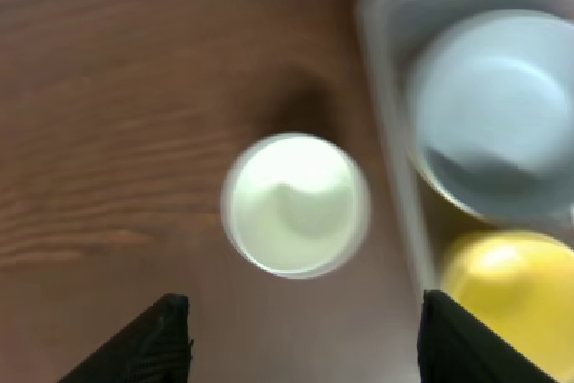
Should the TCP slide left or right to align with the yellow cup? right
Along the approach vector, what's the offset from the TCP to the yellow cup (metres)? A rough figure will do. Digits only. 0.11
